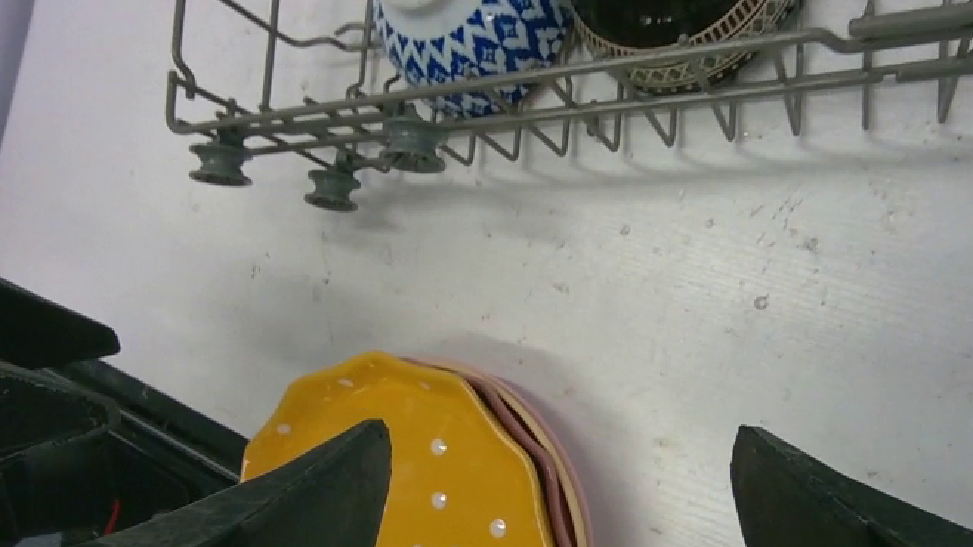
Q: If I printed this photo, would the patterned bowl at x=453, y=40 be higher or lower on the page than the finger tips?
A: higher
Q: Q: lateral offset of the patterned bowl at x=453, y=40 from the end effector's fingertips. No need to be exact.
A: left 2 inches
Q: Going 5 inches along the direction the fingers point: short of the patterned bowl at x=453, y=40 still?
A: yes
